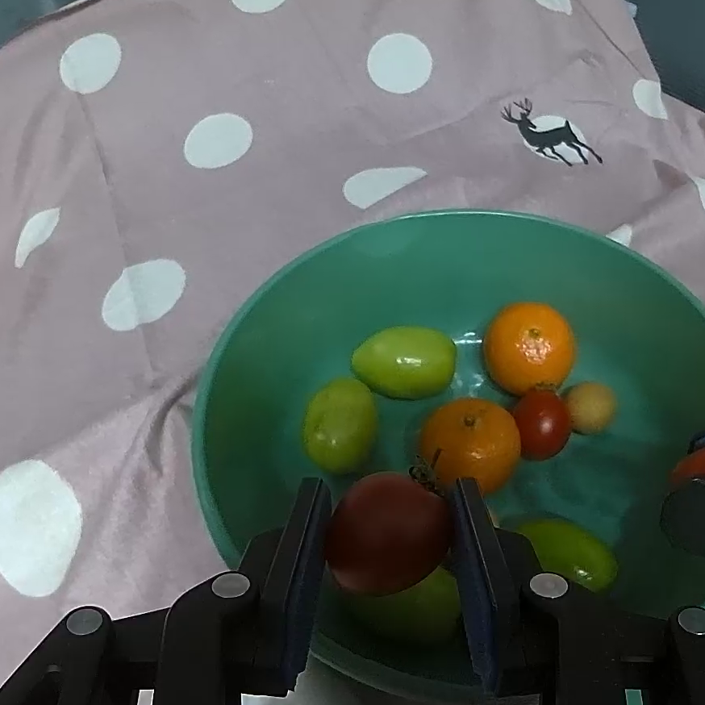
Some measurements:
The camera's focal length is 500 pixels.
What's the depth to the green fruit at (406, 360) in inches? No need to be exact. The camera is 9 inches from the green fruit at (406, 360).
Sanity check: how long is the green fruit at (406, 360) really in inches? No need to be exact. Roughly 2 inches at its longest.
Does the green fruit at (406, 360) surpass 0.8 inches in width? Yes
